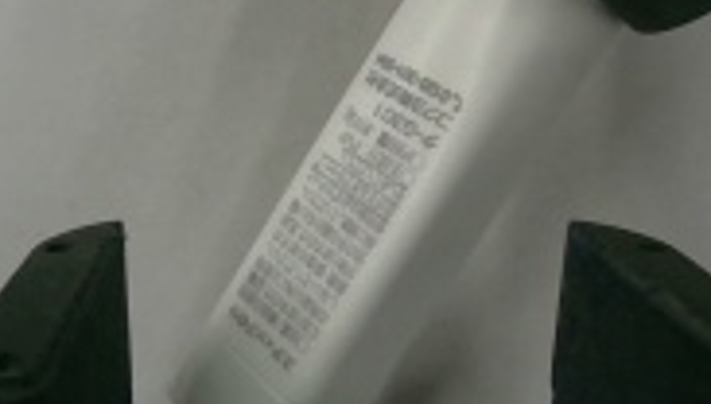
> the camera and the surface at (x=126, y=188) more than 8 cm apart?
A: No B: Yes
B
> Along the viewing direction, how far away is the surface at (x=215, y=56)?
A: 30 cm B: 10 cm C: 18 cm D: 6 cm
C
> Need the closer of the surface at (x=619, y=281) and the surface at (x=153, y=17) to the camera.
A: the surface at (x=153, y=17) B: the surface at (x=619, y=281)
B
